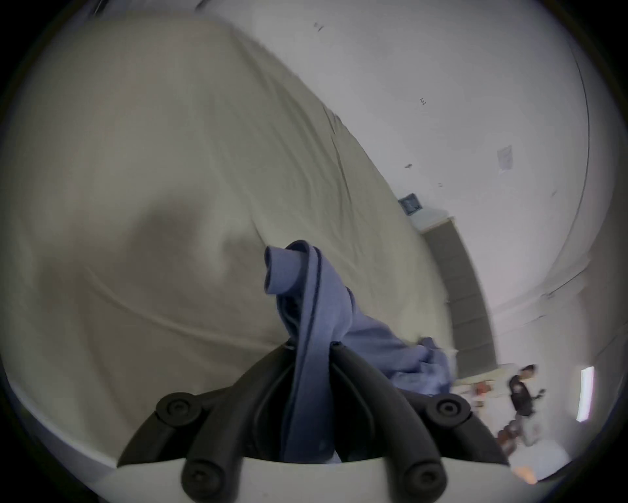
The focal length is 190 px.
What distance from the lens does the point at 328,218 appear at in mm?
273

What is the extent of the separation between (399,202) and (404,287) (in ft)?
3.389

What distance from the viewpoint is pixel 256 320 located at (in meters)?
0.135

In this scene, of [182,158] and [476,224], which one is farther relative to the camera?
[476,224]

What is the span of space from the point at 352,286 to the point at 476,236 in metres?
1.946

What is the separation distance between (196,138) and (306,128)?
305 mm

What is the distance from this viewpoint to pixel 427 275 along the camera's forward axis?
0.850 metres

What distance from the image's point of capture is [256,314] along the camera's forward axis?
0.137 metres

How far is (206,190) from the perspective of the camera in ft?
0.451

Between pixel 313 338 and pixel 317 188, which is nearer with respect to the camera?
pixel 313 338

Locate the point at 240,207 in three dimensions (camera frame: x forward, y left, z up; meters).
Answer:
(0.160, 0.068, 0.042)

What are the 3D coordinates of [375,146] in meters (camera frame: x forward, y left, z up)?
(0.978, -0.372, 0.644)

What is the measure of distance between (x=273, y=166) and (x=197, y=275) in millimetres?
167

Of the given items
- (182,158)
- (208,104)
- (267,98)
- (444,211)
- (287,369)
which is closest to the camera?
(287,369)

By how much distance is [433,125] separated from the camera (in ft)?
2.593

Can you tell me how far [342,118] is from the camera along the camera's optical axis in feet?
2.839

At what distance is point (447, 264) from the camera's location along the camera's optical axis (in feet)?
3.651

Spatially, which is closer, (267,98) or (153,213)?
(153,213)

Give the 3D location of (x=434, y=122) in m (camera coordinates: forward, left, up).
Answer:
(0.771, -0.715, 0.769)

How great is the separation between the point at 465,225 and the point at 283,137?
5.853ft

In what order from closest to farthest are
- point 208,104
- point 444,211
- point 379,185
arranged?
point 208,104
point 379,185
point 444,211

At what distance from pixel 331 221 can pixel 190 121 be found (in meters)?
0.230

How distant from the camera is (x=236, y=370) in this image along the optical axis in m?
0.106
